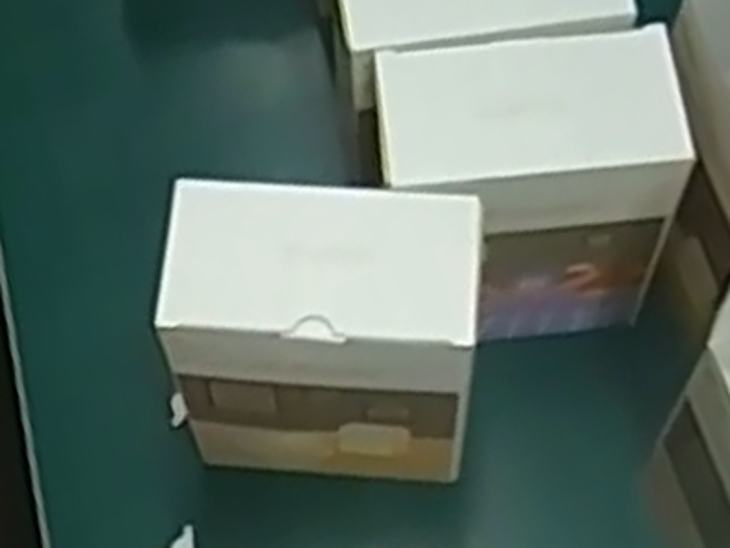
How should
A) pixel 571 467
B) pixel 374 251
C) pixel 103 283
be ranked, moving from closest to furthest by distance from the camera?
pixel 374 251
pixel 571 467
pixel 103 283

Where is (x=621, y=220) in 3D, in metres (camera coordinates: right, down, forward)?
(0.106, -0.022, 0.607)

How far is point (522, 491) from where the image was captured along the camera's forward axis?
0.68m

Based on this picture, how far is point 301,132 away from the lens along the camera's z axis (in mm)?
771

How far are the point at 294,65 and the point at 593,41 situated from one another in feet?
0.77

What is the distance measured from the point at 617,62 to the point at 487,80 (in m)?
0.05

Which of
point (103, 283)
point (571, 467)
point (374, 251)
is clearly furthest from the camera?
point (103, 283)

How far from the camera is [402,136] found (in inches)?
22.83

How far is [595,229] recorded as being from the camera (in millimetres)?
614

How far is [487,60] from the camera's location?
59.4 centimetres

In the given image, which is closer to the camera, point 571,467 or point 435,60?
point 435,60

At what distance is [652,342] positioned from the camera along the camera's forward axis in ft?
2.32

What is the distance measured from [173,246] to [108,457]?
7.49 inches

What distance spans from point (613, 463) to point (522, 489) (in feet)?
0.14

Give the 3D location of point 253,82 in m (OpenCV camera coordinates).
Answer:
(-0.061, -0.104, 0.793)

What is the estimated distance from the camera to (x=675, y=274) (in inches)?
27.11

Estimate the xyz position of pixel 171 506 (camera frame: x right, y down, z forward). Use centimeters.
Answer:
(-9.0, 10.8, 68.5)

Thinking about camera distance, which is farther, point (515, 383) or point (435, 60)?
point (515, 383)

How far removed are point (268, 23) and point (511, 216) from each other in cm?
25.9

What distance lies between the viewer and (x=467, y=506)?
0.68 metres

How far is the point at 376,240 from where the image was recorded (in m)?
0.56

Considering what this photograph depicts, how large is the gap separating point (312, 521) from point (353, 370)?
0.14m

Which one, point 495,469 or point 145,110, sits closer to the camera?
point 495,469
